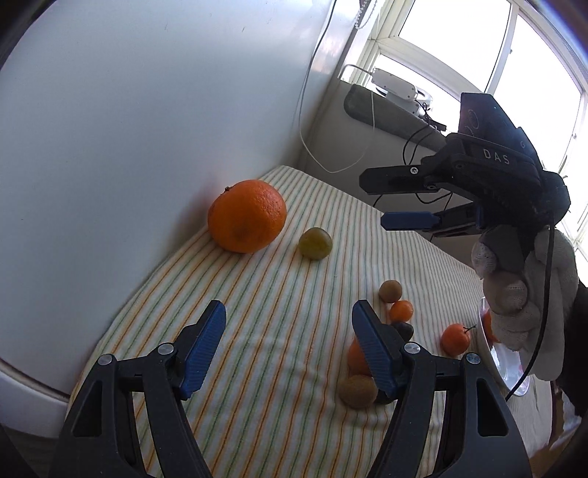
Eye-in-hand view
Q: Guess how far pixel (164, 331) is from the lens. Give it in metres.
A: 0.127 m
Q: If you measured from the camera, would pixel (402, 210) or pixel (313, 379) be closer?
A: Pixel (313, 379)
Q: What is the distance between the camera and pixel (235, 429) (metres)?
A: 0.097 m
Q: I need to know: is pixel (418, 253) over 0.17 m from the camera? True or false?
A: True
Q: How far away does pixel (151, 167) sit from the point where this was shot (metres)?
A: 0.111 m
